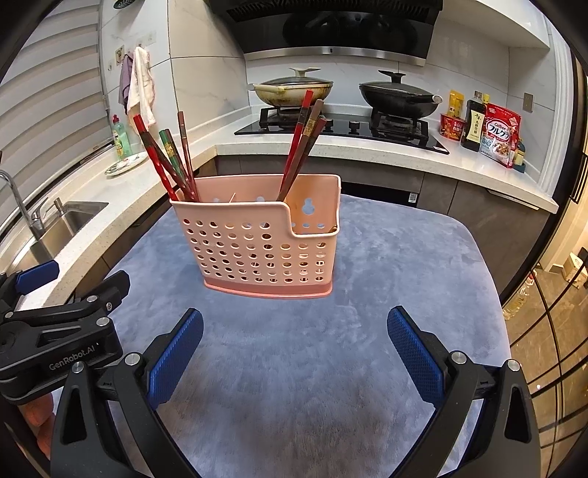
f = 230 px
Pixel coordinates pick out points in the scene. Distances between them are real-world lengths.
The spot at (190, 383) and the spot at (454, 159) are 33.4 in apart.
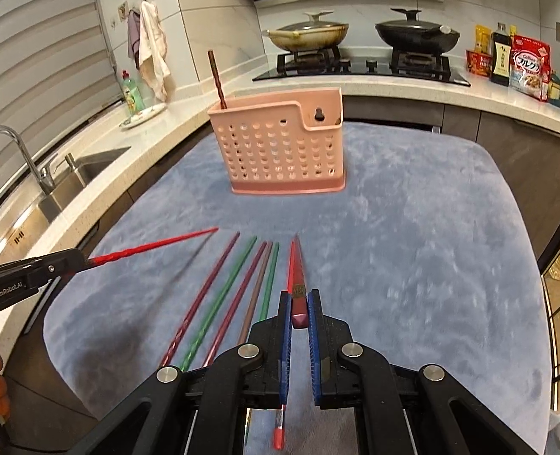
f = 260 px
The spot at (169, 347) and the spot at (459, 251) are 14.1 in apart.
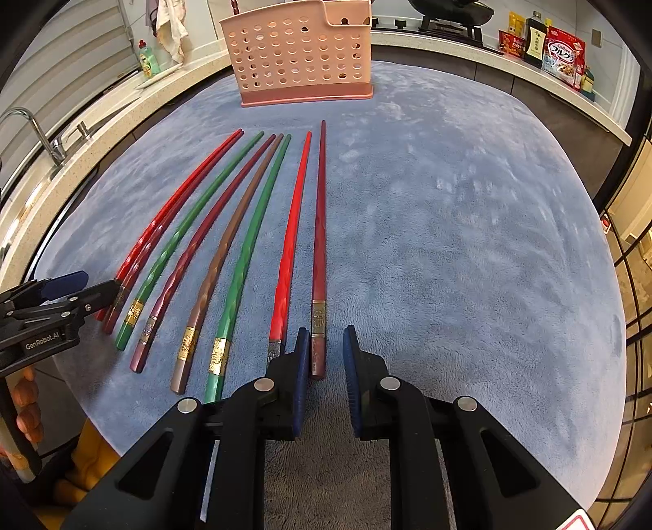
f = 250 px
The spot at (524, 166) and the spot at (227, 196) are 11.3 in apart.
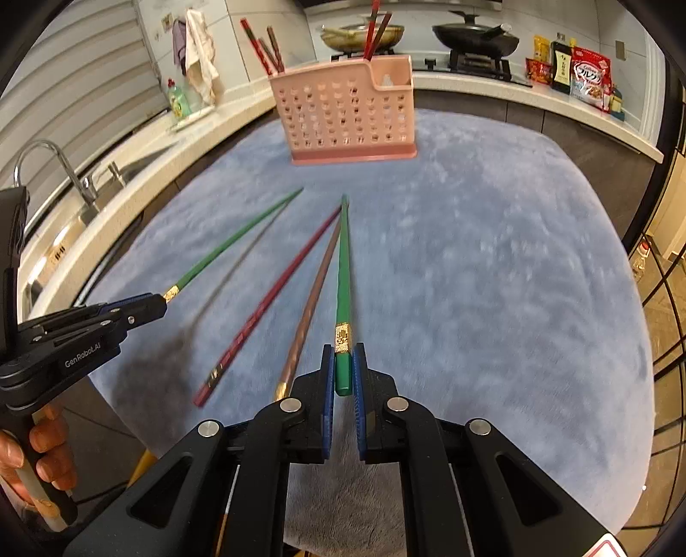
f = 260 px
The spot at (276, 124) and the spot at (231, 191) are 12.5 in apart.
